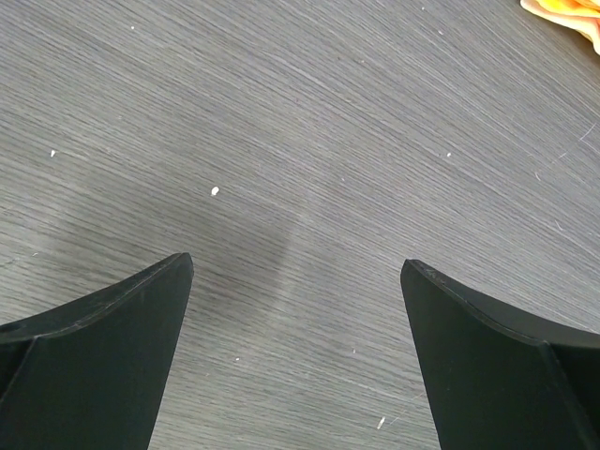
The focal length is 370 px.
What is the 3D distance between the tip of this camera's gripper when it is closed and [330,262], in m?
0.086

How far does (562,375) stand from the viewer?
59 mm

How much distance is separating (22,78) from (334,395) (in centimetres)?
24.3

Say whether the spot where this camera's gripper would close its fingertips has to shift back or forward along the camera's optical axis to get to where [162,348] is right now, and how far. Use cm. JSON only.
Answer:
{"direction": "back", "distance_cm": 2.8}

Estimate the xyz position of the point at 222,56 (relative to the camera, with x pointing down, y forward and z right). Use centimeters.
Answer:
(-9.7, 21.1, -4.5)

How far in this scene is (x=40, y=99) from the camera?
178mm

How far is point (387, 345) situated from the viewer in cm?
24.6

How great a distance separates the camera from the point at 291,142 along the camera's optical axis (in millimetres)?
225

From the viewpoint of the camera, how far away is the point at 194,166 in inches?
8.01

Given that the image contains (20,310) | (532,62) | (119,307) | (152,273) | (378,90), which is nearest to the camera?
(119,307)

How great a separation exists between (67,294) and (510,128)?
12.81 inches

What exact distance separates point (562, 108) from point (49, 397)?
0.393 m

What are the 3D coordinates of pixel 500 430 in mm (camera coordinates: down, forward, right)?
(45, 79, 44)

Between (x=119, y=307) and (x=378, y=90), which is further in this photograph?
(x=378, y=90)

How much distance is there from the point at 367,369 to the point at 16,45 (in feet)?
0.864

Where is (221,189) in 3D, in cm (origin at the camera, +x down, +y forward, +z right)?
(-2.0, 20.9, -4.5)

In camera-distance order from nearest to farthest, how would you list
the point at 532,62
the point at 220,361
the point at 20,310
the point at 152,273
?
the point at 152,273 → the point at 20,310 → the point at 220,361 → the point at 532,62

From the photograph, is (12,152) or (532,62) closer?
(12,152)

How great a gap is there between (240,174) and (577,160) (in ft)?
0.987

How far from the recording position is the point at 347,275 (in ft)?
0.776

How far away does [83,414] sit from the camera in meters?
0.078

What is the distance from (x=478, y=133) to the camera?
0.920ft

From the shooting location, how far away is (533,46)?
0.305 meters

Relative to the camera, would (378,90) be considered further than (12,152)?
Yes

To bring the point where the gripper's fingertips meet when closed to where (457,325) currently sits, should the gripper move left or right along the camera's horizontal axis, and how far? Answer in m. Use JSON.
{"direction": "right", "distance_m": 0.044}

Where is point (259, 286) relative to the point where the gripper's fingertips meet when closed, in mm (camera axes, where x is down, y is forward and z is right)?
(18, 66, -22)

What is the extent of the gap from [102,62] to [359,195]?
0.538 ft
